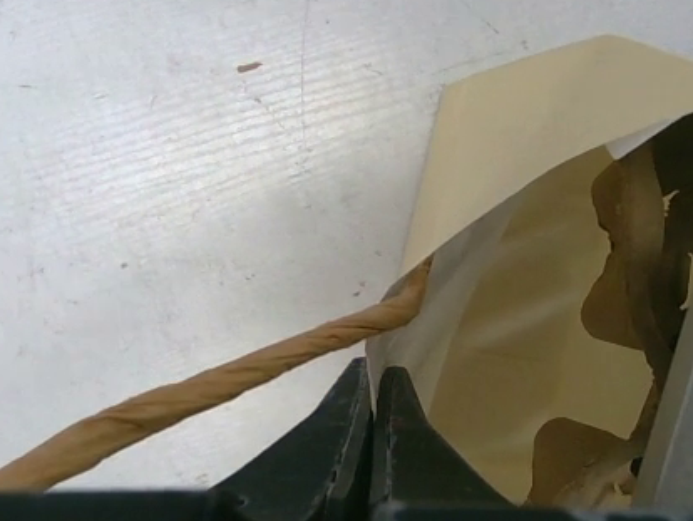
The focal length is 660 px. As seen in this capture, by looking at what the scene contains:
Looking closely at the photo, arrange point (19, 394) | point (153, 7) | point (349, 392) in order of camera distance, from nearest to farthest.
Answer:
point (349, 392), point (153, 7), point (19, 394)

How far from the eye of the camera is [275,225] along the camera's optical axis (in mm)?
363

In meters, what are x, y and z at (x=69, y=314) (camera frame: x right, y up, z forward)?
(-0.149, -0.029, 0.366)

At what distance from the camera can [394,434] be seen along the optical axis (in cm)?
9.8

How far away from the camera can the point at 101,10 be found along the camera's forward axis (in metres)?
0.344

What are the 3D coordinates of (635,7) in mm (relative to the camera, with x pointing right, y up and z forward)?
(157, 138, 354)

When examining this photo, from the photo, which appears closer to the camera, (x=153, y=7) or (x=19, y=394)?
(x=153, y=7)

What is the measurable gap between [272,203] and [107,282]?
98 millimetres

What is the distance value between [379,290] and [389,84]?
11.1 centimetres

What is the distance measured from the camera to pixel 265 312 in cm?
37.0

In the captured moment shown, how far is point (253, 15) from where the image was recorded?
0.347 metres

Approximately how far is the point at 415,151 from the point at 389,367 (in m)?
0.238

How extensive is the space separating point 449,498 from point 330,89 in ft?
0.995

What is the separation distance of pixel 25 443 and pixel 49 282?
93 mm

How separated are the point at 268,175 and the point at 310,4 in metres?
0.089

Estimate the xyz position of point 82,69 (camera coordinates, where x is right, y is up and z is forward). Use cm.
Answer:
(-13.2, 9.5, 34.8)

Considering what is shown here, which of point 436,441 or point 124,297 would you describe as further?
point 124,297

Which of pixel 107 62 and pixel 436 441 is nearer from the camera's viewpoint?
pixel 436 441

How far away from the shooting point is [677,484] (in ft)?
0.202

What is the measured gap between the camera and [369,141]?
359 millimetres

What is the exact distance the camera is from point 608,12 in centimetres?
35.4

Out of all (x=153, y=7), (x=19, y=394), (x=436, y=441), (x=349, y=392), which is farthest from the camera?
(x=19, y=394)

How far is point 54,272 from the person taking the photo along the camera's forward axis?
36.2 cm
